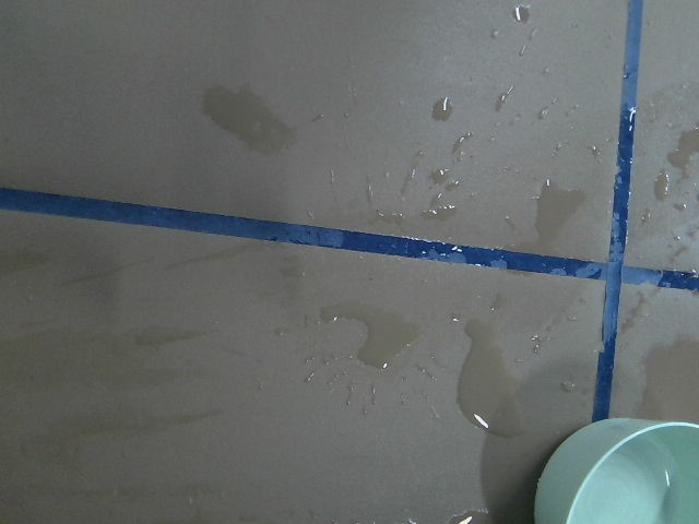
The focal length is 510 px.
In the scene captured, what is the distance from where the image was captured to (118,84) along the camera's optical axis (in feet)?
0.795

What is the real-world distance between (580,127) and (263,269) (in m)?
0.196

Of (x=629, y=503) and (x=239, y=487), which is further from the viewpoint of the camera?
(x=629, y=503)

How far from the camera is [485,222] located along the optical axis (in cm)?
28.0

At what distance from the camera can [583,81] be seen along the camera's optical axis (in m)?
0.291

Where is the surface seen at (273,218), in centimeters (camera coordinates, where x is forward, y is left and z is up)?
(25.7, 3.9, 2.3)

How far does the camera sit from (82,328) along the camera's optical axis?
240 millimetres

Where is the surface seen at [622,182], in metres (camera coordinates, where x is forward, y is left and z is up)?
(0.296, -0.159, 0.048)

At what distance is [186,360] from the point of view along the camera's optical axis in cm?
25.0

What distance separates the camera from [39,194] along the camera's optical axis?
23.6 cm

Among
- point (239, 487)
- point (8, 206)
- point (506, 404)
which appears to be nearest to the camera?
point (8, 206)

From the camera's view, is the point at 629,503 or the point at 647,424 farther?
the point at 629,503

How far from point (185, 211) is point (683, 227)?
28.7cm

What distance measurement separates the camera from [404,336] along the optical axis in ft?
0.890

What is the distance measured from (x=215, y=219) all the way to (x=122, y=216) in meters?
0.043

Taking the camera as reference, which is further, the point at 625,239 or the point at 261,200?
the point at 625,239

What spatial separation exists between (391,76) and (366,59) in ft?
0.052

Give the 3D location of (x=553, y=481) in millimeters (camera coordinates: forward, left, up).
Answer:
(267, -107, -114)

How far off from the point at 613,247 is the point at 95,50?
0.294 metres

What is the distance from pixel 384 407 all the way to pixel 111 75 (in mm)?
214

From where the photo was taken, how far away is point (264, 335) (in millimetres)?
257

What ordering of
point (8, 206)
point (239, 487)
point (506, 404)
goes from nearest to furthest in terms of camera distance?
point (8, 206) → point (239, 487) → point (506, 404)

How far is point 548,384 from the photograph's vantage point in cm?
28.8
